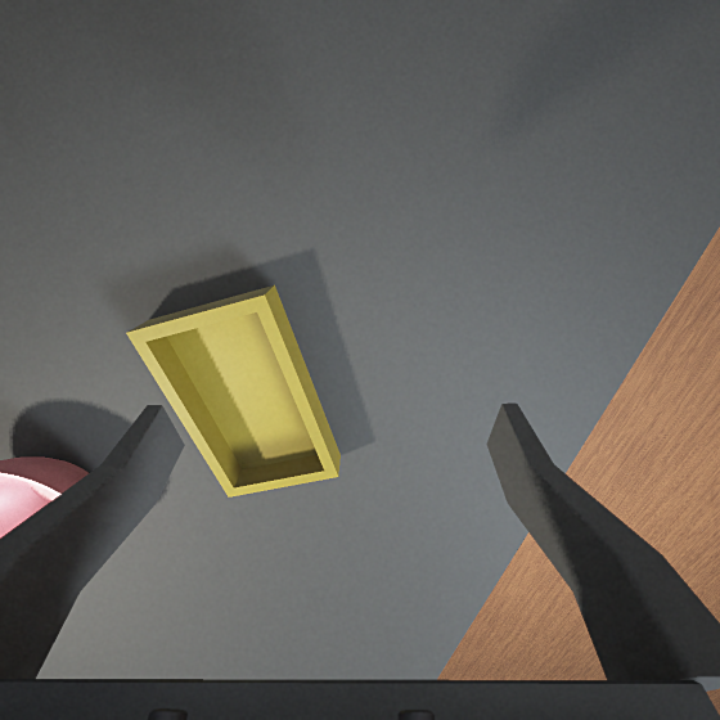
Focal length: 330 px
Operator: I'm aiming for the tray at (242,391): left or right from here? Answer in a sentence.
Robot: The tray at (242,391) is positioned to the gripper's left.
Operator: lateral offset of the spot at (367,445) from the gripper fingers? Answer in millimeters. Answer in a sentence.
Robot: Centering the tool tip on the spot at (367,445) calls for a sideways translation of 14 mm right.
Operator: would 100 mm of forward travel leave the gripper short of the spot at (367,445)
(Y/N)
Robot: N
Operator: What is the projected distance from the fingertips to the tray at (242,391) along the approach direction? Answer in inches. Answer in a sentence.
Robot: The forward offset of the tray at (242,391) from the gripper's fingertips along the gripper's pointing direction is 3.2 in.
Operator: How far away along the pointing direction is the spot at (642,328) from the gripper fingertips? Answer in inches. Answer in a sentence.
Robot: Along where the gripper points, the separation between its tips and the spot at (642,328) is 3.5 in.
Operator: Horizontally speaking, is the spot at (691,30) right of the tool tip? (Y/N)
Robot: Y
